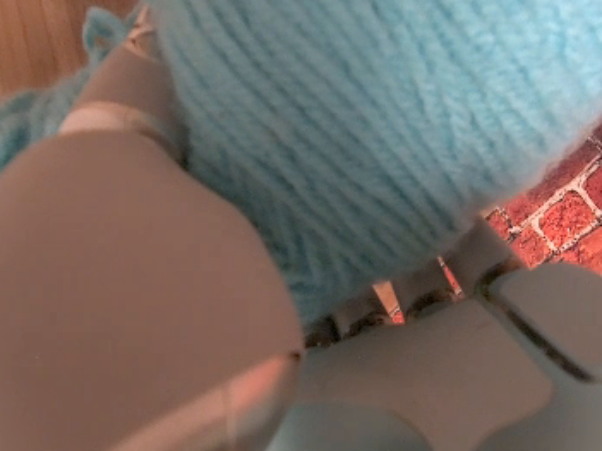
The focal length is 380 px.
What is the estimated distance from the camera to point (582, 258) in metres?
0.553

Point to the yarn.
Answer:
[393,69]

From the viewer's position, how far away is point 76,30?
0.838ft

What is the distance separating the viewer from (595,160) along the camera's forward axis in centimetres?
51.5

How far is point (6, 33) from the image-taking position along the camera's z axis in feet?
0.815
